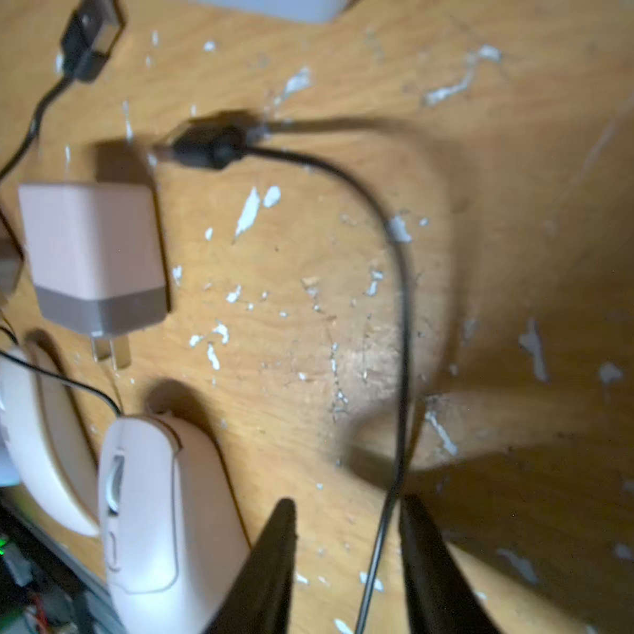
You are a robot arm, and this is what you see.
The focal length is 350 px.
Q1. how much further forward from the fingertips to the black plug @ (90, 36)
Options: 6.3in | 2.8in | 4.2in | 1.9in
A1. 2.8in

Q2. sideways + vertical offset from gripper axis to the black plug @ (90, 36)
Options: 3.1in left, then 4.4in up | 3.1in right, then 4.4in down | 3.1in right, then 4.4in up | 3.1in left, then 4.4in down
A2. 3.1in left, then 4.4in up

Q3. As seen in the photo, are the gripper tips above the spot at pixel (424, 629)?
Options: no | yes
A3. yes

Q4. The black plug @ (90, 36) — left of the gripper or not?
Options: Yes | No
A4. Yes

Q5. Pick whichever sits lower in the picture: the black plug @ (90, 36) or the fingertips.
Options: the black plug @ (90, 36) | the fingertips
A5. the fingertips

